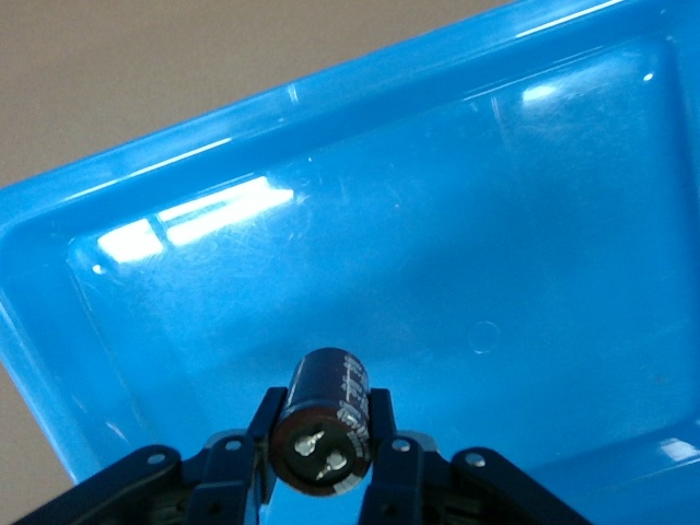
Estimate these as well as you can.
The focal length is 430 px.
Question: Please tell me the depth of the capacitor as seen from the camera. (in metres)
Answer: 0.126

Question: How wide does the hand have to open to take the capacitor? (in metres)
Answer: 0.026

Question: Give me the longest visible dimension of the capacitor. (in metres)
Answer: 0.048

